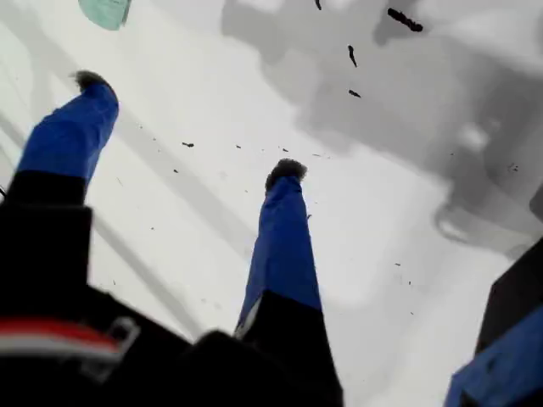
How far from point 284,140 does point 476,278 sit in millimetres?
110

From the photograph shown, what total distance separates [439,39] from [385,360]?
185 mm

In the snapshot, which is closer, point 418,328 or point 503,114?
point 503,114

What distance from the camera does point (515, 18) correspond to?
0.437 ft

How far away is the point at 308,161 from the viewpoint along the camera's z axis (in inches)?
8.16

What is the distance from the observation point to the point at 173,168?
0.275 metres

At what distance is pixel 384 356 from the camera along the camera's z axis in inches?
9.86

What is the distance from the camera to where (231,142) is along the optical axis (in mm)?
231

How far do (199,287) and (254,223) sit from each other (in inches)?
4.16

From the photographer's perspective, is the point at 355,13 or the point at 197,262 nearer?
the point at 355,13

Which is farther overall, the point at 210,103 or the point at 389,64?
the point at 210,103

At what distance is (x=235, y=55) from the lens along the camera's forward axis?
20.0 cm

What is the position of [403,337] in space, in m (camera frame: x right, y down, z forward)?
(0.075, 0.075, 0.234)

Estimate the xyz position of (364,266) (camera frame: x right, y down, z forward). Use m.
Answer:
(0.051, 0.033, 0.223)

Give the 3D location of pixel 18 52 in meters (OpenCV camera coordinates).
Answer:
(-0.197, -0.119, 0.329)

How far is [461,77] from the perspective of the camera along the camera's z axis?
5.93 inches

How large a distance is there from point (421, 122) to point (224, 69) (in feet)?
0.326

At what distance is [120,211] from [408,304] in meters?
0.244

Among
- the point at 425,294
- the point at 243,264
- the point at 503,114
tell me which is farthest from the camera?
the point at 243,264

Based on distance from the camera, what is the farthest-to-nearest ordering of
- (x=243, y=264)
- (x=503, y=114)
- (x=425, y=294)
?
(x=243, y=264)
(x=425, y=294)
(x=503, y=114)

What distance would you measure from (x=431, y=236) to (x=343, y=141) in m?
0.059

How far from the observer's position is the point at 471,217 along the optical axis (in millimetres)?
176

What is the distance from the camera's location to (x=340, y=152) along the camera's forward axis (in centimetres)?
19.4
